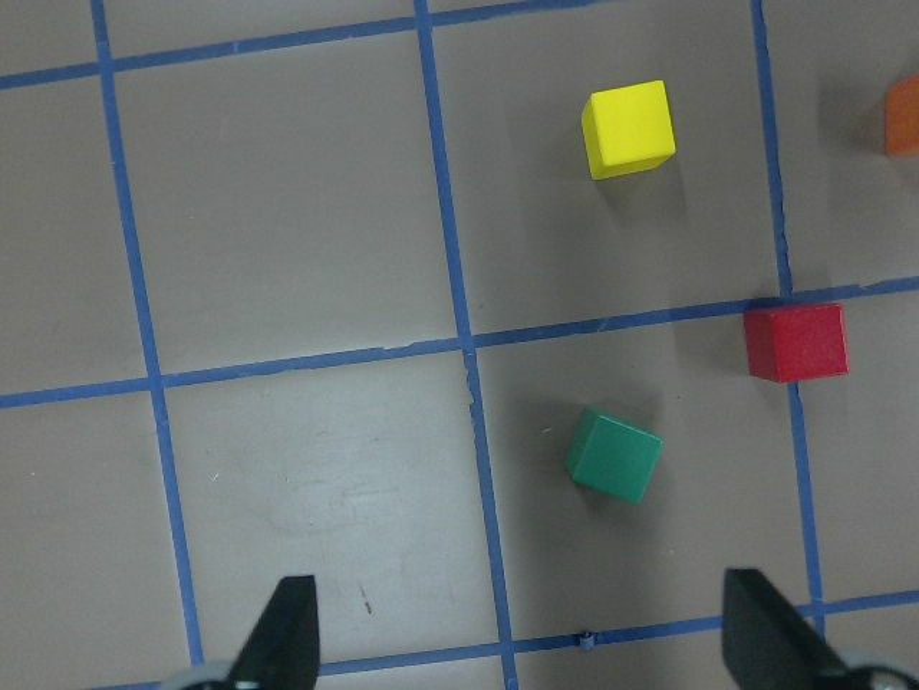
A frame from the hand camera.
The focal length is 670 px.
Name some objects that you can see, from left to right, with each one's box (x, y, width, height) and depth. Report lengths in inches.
- green cube: [566, 408, 97, 95], 17.8 in
- yellow cube: [582, 80, 93, 100], 17.4 in
- red cube: [744, 303, 106, 79], 17.7 in

